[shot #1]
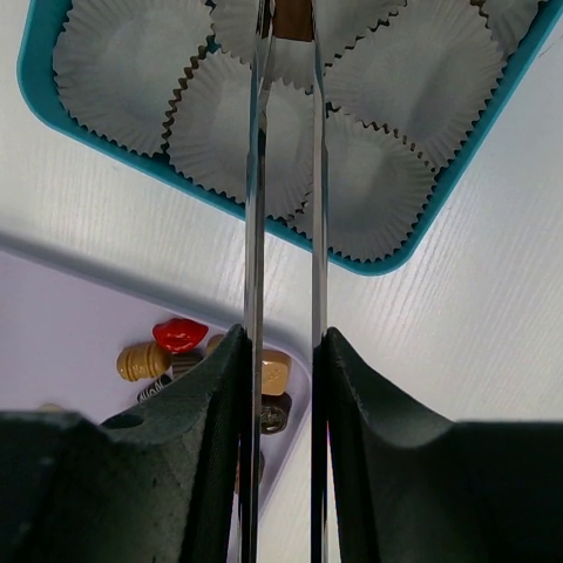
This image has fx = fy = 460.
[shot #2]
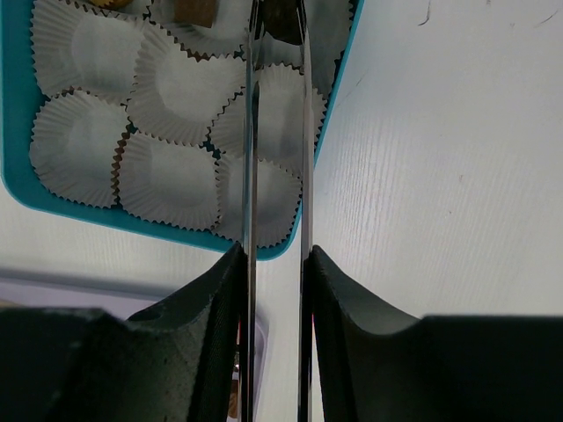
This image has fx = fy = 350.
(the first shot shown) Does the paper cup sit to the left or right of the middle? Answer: left
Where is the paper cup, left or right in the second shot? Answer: left
